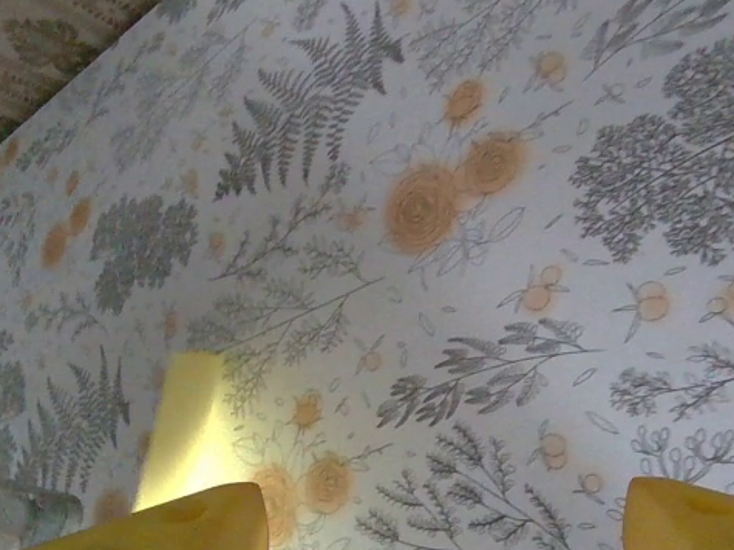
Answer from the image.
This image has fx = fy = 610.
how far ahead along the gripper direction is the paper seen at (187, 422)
22.3 centimeters

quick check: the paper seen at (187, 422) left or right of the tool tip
left

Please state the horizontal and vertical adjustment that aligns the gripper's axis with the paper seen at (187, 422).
left: 15.0 centimeters, then down: 15.7 centimeters

